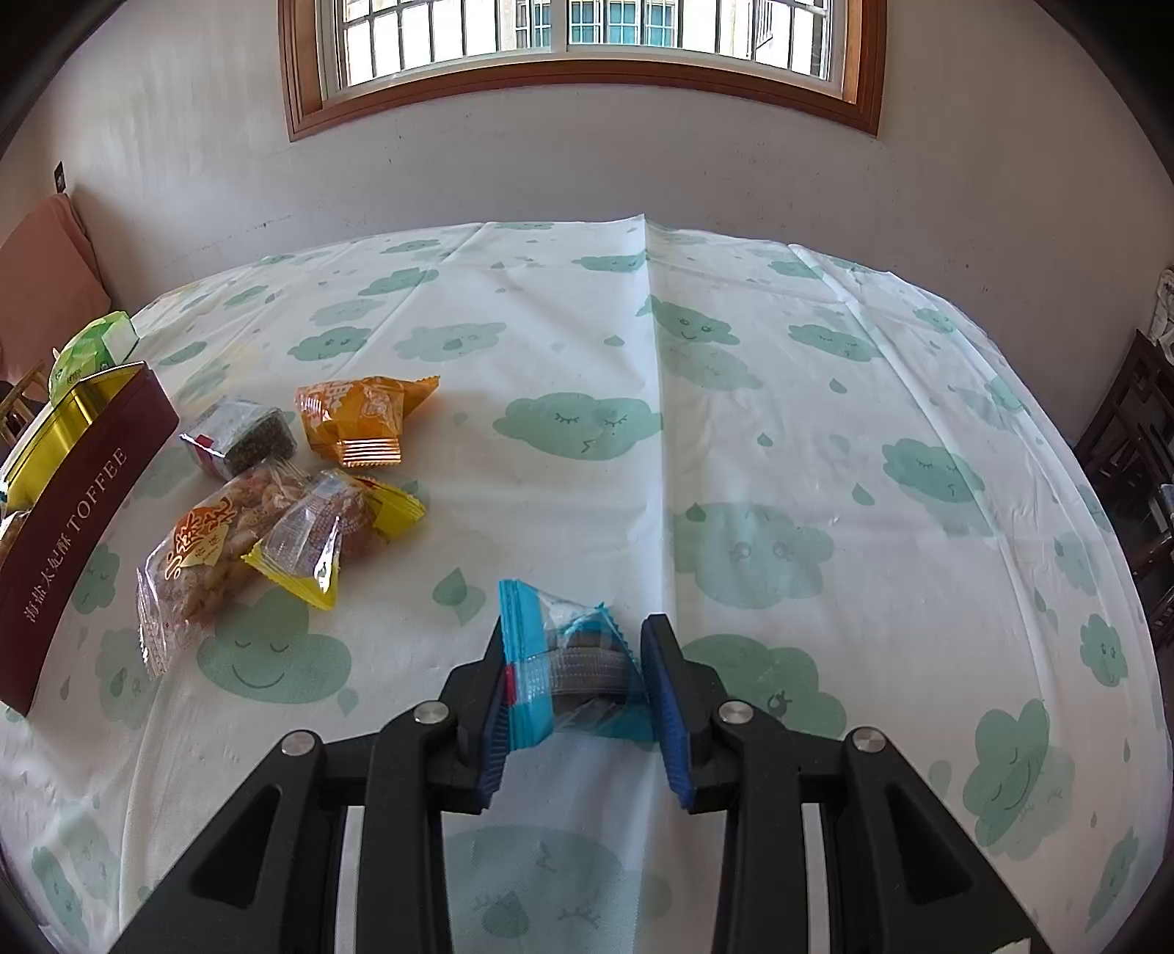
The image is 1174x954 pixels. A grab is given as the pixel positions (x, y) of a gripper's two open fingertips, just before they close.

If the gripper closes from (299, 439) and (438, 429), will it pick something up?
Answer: Yes

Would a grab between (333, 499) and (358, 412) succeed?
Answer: Yes

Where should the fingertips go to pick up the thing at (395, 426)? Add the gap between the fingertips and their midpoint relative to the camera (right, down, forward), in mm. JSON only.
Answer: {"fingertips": [[295, 448], [435, 430]], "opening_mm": 69, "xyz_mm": [-93, -29, 175]}

